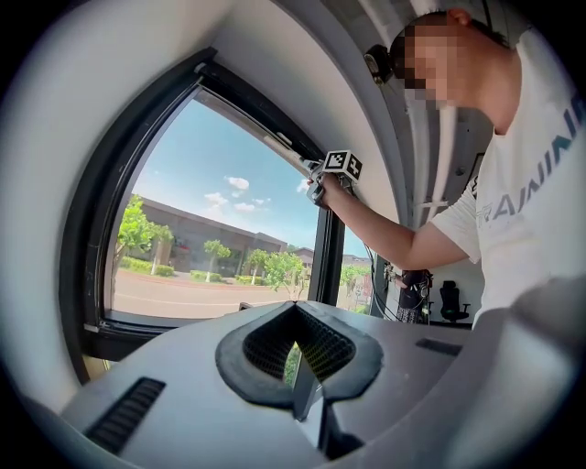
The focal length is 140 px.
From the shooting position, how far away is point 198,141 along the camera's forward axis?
34.0cm

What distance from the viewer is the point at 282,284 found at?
0.585 meters

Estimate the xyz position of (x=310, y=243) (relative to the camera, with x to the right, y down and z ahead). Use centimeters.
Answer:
(9.2, 5.2, 73.1)

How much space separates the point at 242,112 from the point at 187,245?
1.585 feet

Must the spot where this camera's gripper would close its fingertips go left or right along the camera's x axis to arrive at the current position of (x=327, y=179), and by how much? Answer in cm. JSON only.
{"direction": "right", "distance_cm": 8.4}

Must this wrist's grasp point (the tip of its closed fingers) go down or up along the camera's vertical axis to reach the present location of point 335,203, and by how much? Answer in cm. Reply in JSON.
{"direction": "up", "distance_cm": 13.5}

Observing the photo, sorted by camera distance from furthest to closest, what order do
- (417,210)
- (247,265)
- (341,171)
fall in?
(417,210) > (247,265) > (341,171)

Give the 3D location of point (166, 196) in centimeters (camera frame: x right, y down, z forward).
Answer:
(-34.5, -10.0, 29.0)

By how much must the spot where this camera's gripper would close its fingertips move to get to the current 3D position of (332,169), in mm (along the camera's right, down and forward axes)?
(90, -215, 212)

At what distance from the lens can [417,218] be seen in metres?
1.683

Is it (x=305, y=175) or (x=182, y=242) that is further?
(x=305, y=175)

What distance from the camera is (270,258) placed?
54.6cm

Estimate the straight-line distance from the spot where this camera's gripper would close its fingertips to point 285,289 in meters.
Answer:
0.527

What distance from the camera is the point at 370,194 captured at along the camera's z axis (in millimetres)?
1061

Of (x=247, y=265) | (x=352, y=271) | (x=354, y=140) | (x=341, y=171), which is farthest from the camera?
(x=352, y=271)

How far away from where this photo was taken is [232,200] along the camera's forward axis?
1.429ft

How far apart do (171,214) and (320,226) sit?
0.662 metres

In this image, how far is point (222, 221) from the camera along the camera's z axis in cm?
41.5

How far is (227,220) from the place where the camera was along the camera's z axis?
42.6cm

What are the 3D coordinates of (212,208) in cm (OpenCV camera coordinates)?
(-24.9, -7.8, 39.0)

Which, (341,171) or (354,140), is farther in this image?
(354,140)

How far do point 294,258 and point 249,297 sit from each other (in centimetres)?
26.5

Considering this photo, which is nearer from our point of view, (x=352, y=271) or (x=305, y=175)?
(x=305, y=175)

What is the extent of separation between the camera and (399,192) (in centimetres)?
129.9

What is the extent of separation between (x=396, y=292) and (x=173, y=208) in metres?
3.362

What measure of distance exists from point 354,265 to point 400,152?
3.493 feet

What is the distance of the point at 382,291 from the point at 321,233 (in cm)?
230.8
